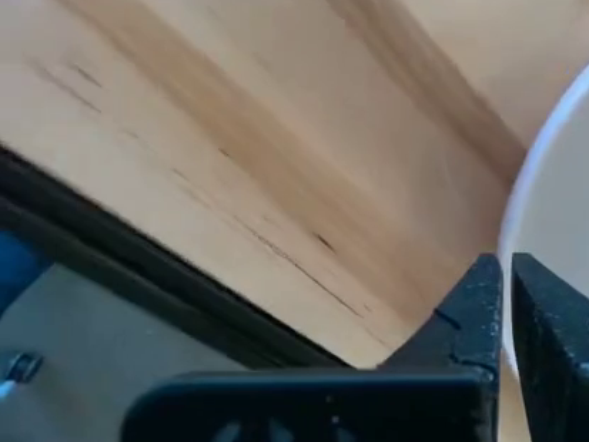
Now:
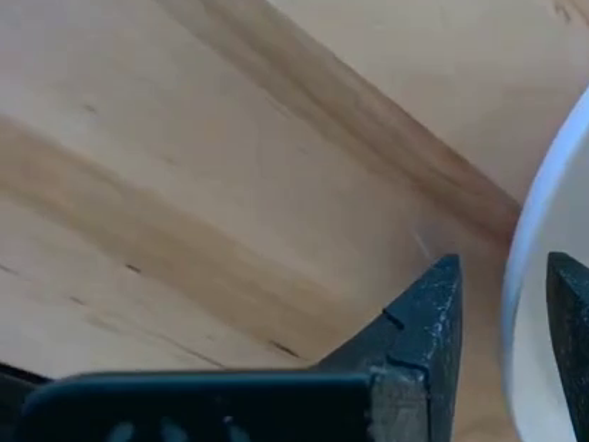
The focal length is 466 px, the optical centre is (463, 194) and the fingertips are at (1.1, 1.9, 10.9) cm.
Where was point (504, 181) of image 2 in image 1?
[513, 127]
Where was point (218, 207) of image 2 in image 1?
[297, 113]
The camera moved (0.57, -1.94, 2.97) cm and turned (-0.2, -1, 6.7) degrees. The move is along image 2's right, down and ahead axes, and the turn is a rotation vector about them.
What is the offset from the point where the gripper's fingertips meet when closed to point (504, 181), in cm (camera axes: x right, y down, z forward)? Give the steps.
In image 1: (513, 127)
Lens distortion: small
Without the rotation = (513, 127) rotated by (0.2, 1, -6.7) degrees = (513, 119)
Parallax in y = 119 - 181 = -62 px
Pixels from centre = 119 - 194 = -75 px
Depth = (focal length * move down - pixels from centre * move ahead) / parallax = (466 * (-1.94) - (-75) * 2.97) / (-62) = (-904.04 - (-222.75)) / (-62) = -681.29 / (-62) = 11.0 cm
Right of the camera = (x - centre x) * depth / focal length = (504 - 463) * 11.0 / 466 = 1.0 cm
Down from the camera = (y - centre y) * depth / focal length = (181 - 194) * 11.0 / 466 = -0.3 cm
From the fingertips = (right, down, depth) - fingertips = (1.0, -0.3, 11.0) - (1.1, 1.9, 10.9) = (-0.1, -2.2, 0.1) cm
Would closing now pinch that exact spot? no
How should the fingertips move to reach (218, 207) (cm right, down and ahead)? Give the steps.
In image 1: (297, 113)
Lens distortion: small
Without the rotation = (297, 113) rotated by (0.2, 1, -6.7) degrees = (298, 131)
Parallax in x = 298 - 218 = 80 px
Pixels from centre = 298 - 463 = -165 px
Depth = (focal length * move right - pixels from centre * move ahead) / parallax = (466 * 0.57 - (-165) * 2.97) / 80 = (265.62 - (-490.05)) / 80 = 755.67 / 80 = 9.4 cm
Right of the camera = (x - centre x) * depth / focal length = (218 - 463) * 9.4 / 466 = -4.9 cm
Down from the camera = (y - centre y) * depth / focal length = (207 - 194) * 9.4 / 466 = 0.3 cm
From the fingertips = (right, down, depth) - fingertips = (-4.9, 0.3, 9.4) - (1.1, 1.9, 10.9) = (-6.0, -1.6, -1.5) cm
Would closing now pinch that exact spot? no
